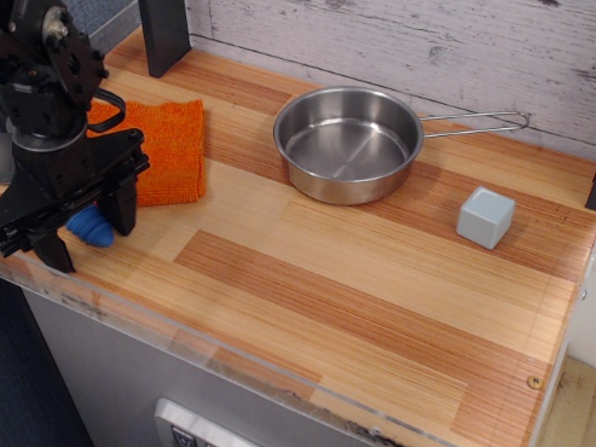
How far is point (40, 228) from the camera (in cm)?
40.8
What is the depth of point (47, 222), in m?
0.415
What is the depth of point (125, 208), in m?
0.447
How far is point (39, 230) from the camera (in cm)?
40.7
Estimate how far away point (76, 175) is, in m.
0.401
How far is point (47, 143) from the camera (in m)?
0.368
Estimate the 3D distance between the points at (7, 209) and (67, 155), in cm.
4.7
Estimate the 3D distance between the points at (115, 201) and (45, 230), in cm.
4.7
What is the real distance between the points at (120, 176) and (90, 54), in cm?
9.3
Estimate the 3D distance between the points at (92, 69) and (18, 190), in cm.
8.9
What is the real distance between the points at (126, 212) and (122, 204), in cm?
0.9
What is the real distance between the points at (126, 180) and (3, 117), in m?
0.079
